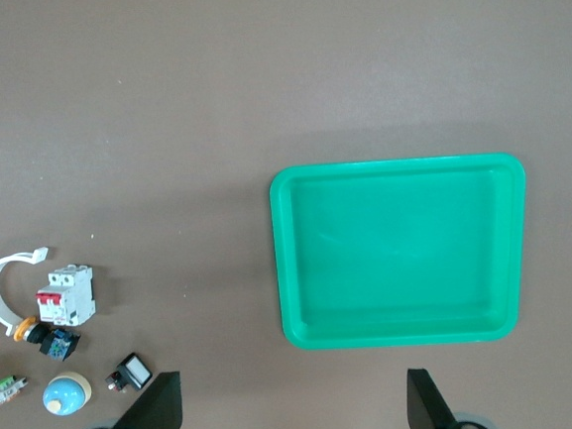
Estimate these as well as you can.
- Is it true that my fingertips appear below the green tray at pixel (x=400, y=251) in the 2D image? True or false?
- True.
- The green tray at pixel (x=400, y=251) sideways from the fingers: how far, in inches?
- Around 5.0 in to the right.
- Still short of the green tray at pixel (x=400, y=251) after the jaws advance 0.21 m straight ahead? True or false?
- True.
